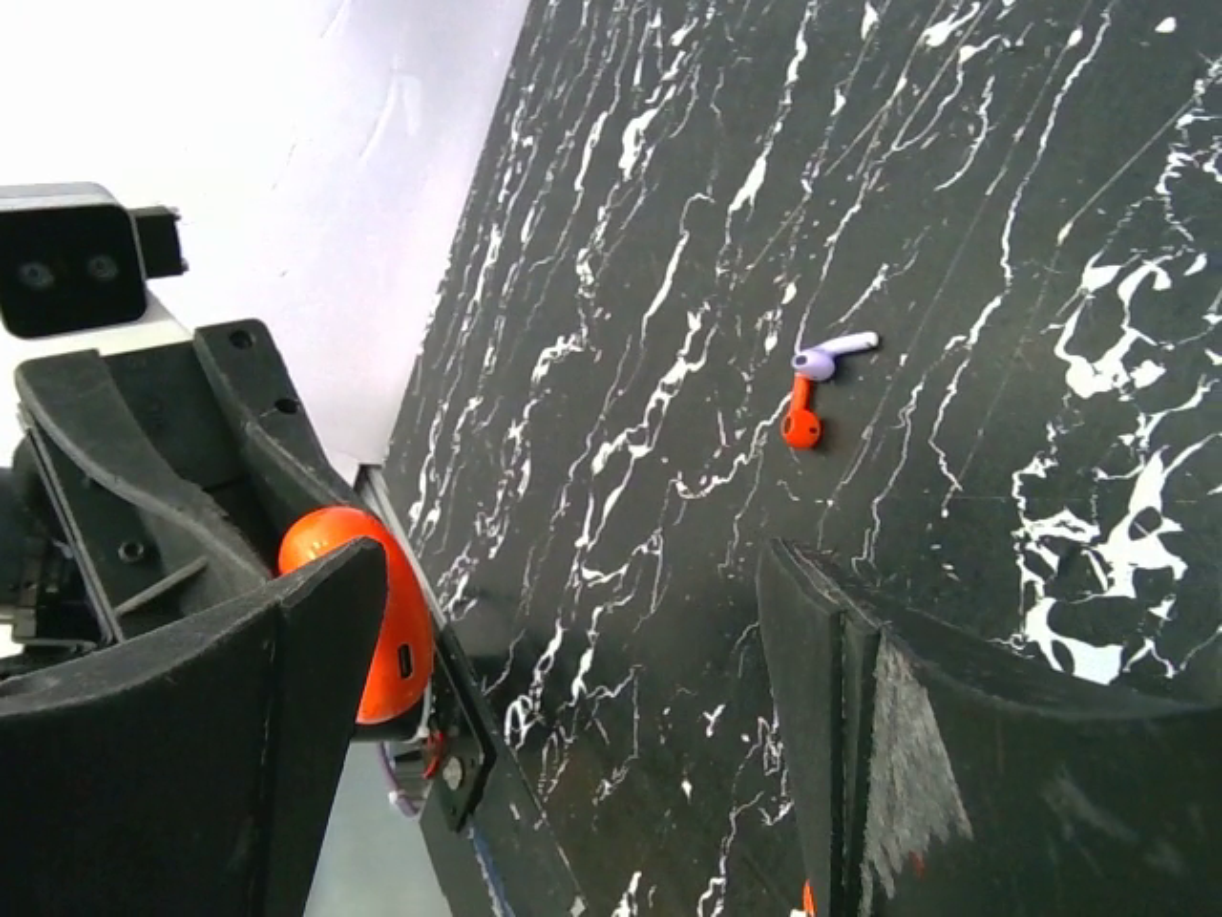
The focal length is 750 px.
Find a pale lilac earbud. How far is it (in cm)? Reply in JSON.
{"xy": [816, 362], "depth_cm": 28.8}
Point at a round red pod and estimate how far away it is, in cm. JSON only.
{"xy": [401, 669], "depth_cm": 16.2}
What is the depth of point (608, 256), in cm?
45.3
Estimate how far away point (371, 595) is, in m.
0.136
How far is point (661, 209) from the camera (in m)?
0.415
